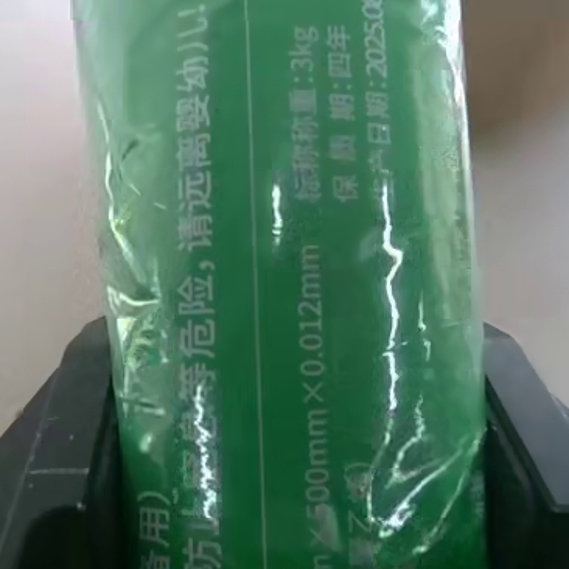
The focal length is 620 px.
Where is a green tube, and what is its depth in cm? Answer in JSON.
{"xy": [272, 76], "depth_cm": 6.0}
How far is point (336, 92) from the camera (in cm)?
6.0
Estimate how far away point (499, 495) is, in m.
0.06
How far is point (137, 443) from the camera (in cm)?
6.3
